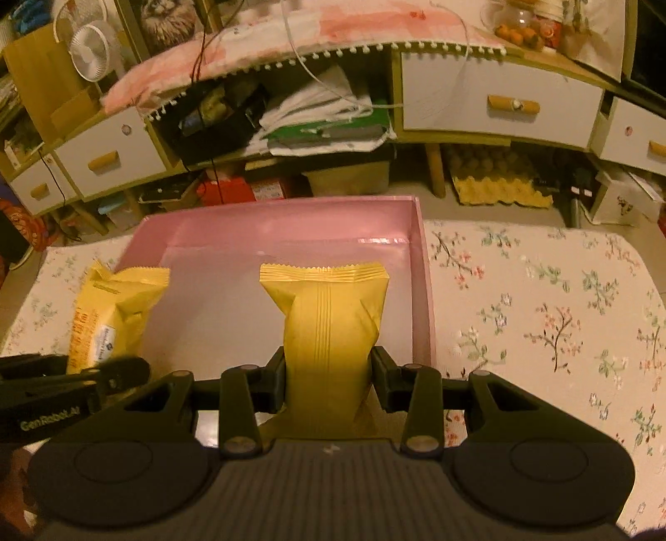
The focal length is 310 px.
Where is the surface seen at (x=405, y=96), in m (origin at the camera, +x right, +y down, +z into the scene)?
(0.141, -0.351, 0.499)

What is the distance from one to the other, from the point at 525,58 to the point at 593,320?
521 millimetres

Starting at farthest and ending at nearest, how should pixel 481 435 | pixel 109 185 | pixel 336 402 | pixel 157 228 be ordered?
1. pixel 109 185
2. pixel 157 228
3. pixel 336 402
4. pixel 481 435

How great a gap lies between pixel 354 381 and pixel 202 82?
62.2cm

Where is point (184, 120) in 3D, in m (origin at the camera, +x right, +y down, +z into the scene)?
(-0.292, -0.323, 0.508)

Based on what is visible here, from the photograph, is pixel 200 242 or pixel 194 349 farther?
pixel 200 242

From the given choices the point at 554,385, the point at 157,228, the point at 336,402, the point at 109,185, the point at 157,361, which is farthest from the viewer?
the point at 109,185

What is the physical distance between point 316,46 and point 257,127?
24.1cm

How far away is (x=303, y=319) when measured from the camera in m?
0.12

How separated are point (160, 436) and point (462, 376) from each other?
0.18 meters

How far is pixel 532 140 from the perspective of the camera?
518 millimetres

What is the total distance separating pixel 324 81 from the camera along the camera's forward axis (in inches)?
21.19

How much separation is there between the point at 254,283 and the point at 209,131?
0.47 metres

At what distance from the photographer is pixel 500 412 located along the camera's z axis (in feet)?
0.20

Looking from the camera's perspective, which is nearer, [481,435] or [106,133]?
[481,435]

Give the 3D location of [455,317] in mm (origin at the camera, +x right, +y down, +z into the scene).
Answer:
(87, 25, 204)

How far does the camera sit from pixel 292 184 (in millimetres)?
756

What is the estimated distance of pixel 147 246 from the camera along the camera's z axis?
26.4cm

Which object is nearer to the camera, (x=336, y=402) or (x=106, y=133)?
(x=336, y=402)

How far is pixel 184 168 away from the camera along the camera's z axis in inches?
25.83

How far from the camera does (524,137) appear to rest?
51.7cm

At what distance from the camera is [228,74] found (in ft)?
1.68

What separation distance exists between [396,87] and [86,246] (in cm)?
58.4
